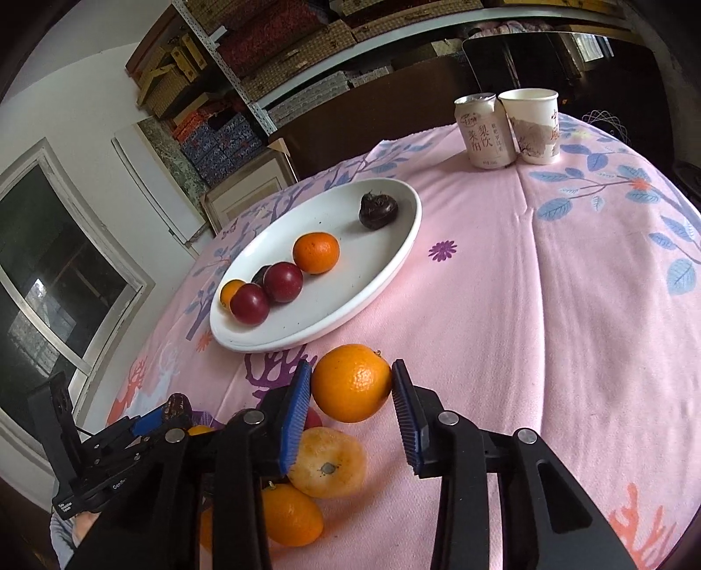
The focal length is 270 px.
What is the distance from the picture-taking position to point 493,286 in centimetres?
17.2

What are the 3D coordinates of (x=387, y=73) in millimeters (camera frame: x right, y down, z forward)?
(139, -912, 800)

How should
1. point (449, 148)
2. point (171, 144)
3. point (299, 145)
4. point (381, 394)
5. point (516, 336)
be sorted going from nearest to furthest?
point (381, 394) → point (516, 336) → point (449, 148) → point (299, 145) → point (171, 144)

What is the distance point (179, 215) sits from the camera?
1263mm

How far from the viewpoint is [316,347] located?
21.5 cm

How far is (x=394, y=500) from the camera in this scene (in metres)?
0.112

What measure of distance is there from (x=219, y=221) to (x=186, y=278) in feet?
3.245

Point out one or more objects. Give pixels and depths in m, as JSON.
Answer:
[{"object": "paper cup", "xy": [537, 125], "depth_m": 0.192}, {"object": "orange", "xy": [352, 382], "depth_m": 0.105}, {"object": "drink can", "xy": [482, 132], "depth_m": 0.238}, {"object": "white oval plate", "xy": [386, 281], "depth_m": 0.189}]

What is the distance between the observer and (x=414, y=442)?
69 mm

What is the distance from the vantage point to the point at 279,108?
985 millimetres

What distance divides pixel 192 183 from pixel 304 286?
1.554 meters

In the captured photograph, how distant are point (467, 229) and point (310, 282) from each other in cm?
16.1

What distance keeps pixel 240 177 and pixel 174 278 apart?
646 millimetres

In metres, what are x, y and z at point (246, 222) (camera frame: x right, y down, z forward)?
(-0.248, -0.180, 0.580)

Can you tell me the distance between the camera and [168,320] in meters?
0.433

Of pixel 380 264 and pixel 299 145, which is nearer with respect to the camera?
pixel 380 264

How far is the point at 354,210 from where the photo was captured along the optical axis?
1.095 feet

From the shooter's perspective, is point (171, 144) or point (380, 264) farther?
point (171, 144)
